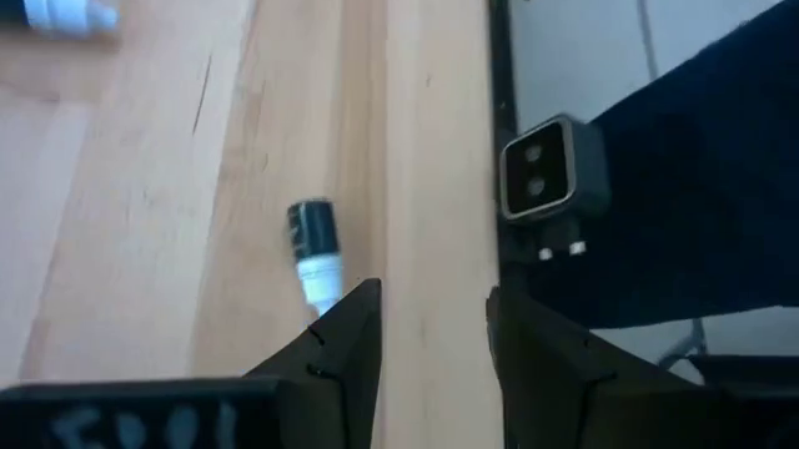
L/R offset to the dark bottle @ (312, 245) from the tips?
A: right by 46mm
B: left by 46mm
B
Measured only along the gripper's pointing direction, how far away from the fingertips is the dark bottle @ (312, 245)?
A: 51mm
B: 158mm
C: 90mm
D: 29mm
A
